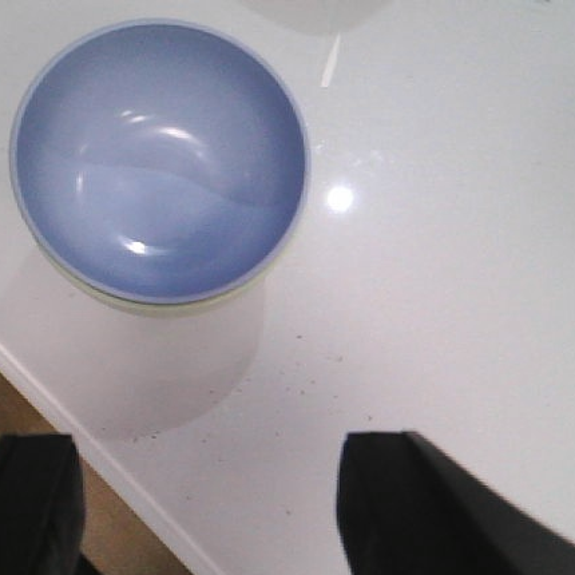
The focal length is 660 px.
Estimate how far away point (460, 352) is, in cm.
34.4
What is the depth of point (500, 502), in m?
0.09
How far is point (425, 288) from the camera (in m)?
0.36
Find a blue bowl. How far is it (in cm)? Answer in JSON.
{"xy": [159, 146], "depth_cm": 35.5}
